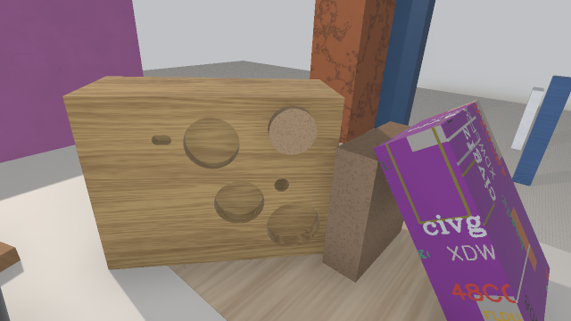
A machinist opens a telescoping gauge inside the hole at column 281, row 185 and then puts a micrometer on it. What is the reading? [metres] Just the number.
0.012
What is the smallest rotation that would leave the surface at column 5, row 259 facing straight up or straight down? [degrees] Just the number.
90
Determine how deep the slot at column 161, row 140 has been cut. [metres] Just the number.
0.008
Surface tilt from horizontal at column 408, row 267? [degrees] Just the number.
0
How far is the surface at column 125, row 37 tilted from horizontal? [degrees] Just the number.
90
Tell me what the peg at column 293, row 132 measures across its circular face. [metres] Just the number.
0.035
